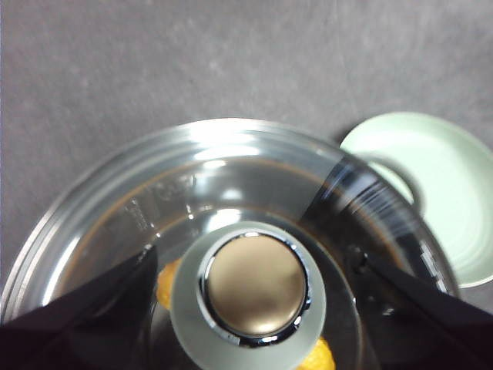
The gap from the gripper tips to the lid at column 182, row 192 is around 12.3 cm.
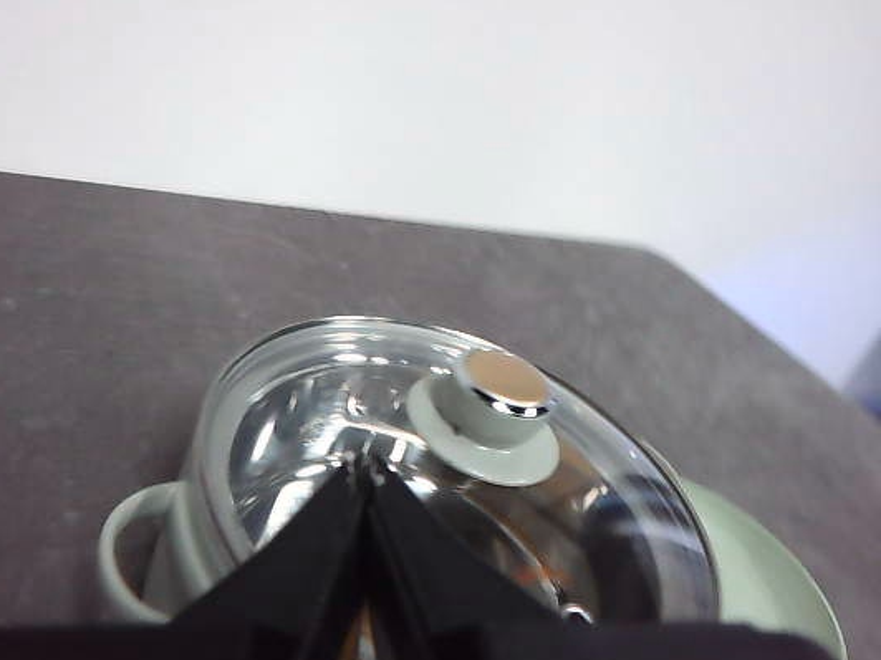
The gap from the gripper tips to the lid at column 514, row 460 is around 18.5 cm.
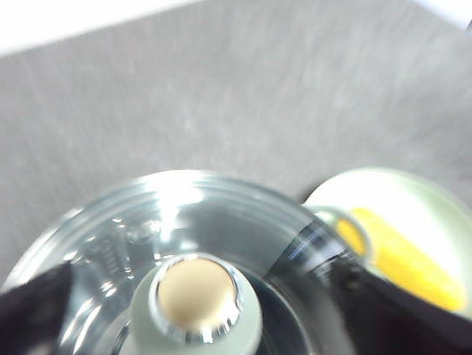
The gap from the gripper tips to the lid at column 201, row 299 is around 6.3 cm.
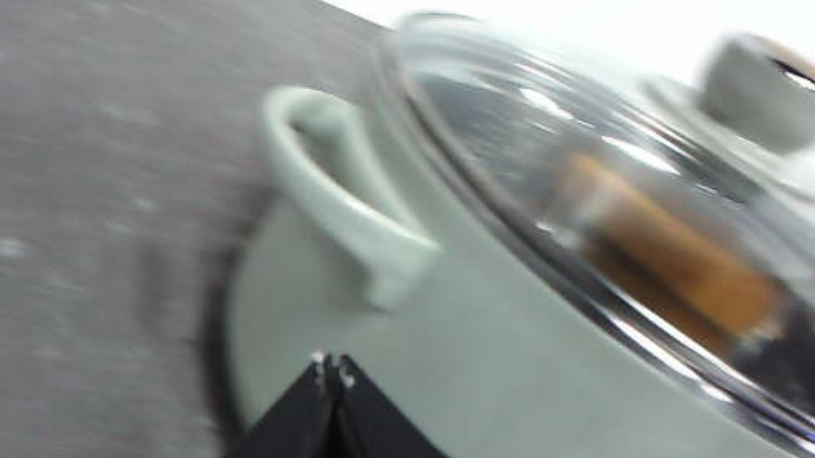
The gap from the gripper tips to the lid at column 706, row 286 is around 17.4 cm.
